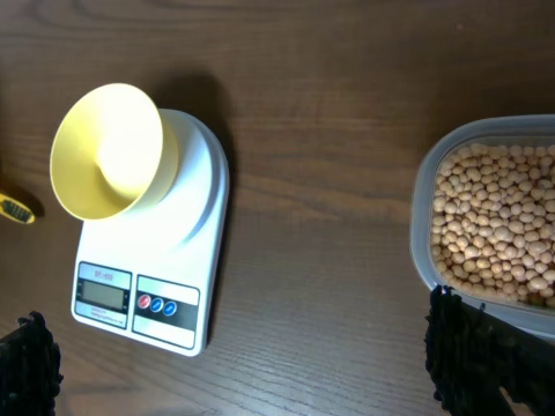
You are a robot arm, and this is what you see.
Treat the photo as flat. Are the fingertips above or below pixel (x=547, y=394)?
above
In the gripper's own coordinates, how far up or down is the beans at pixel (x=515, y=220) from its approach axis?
0.029 m down
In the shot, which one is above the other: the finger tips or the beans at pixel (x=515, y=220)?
the beans at pixel (x=515, y=220)
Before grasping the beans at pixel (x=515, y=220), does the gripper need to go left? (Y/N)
N
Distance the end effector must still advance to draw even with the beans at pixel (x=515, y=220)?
0.128 m
